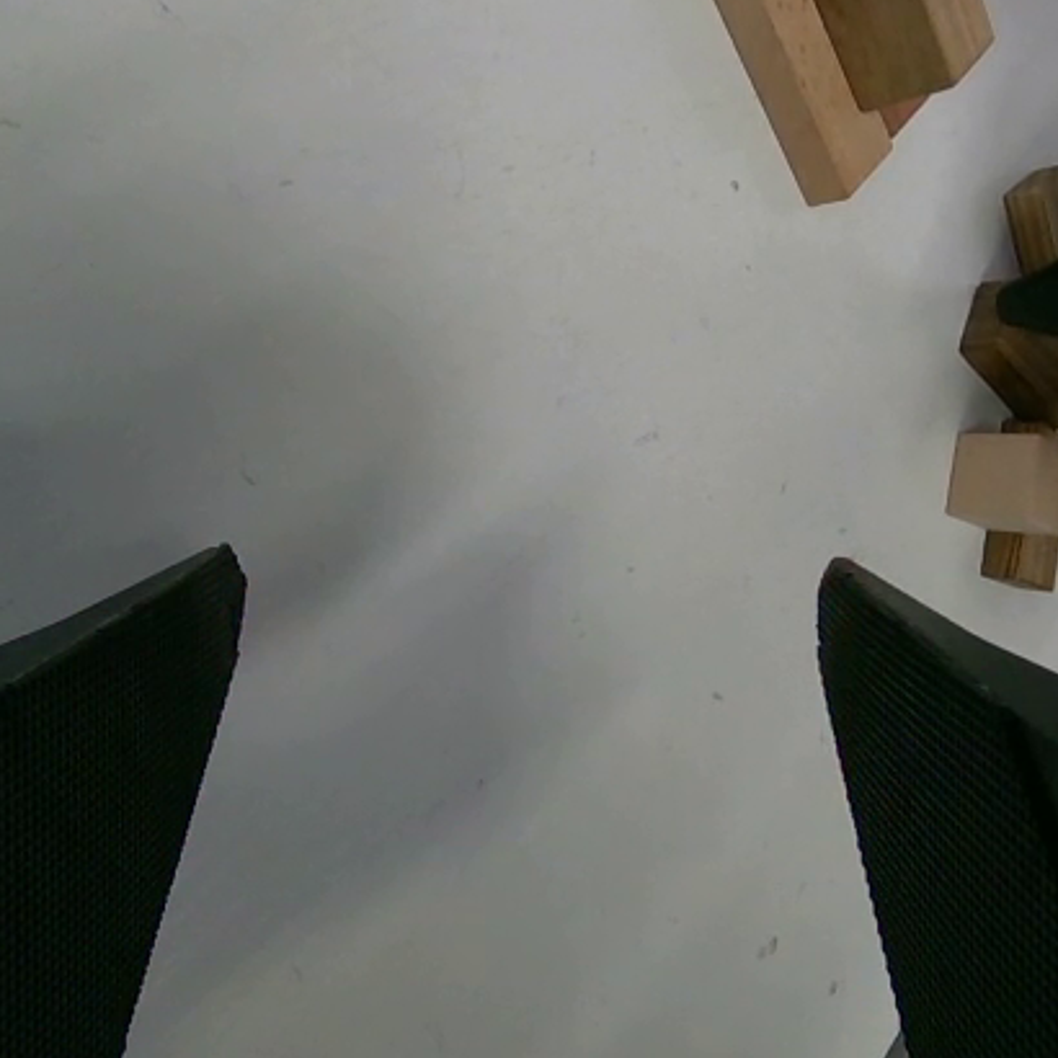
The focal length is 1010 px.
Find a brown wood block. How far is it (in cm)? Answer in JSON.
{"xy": [834, 140], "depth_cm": 28.7}
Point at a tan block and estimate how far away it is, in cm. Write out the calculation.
Location: (1012, 476)
Endpoints: (1007, 533), (1014, 432)
Apparent size = sqrt((1014 - 1007)**2 + (533 - 432)**2) = 101 px
True size ~ 3.4 cm
Depth = focal length * true size / apparent size = 1010 * 3.4 / 101 = 34.0 cm
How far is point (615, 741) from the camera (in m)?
0.258
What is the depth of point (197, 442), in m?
0.189
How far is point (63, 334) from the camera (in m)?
0.173
